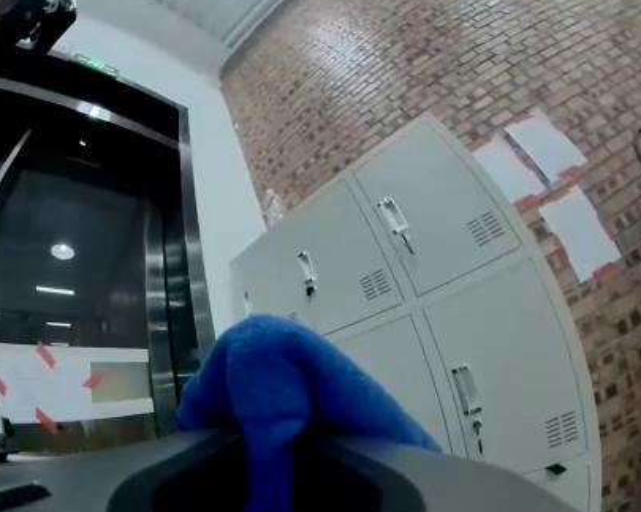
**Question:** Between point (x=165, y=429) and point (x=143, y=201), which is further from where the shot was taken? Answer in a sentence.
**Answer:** In this photo, of point (x=143, y=201) and point (x=165, y=429), the more distant one is point (x=143, y=201).

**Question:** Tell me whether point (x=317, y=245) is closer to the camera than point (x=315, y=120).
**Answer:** yes

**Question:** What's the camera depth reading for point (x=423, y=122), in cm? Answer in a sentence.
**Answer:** Relative to the camera, point (x=423, y=122) sits at a depth of 64.6 centimeters.

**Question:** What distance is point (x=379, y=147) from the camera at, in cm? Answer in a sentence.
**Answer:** Point (x=379, y=147) is at a depth of 70.5 centimeters.

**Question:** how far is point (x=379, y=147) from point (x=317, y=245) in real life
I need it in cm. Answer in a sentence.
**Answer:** A straight line from point (x=317, y=245) to point (x=379, y=147) would be 34.2 centimeters long.

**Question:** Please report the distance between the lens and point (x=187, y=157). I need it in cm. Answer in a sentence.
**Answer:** The camera depth at point (x=187, y=157) is 119.6 centimeters.

